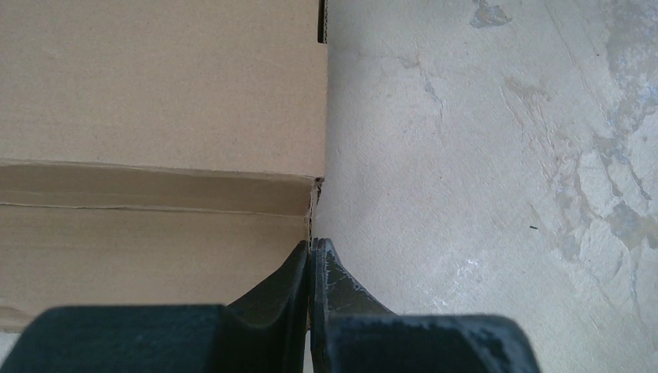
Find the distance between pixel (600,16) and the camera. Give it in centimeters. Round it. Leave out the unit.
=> 26
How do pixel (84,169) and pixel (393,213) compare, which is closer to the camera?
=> pixel (84,169)
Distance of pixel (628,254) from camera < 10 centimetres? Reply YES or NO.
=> NO
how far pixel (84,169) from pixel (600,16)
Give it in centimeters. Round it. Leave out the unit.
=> 35
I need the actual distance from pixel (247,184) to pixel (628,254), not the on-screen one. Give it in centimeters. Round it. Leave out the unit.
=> 23
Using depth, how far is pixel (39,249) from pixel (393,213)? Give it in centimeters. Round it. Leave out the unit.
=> 17
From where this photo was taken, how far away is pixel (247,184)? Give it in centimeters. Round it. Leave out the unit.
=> 14
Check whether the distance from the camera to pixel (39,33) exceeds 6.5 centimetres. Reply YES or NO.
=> YES
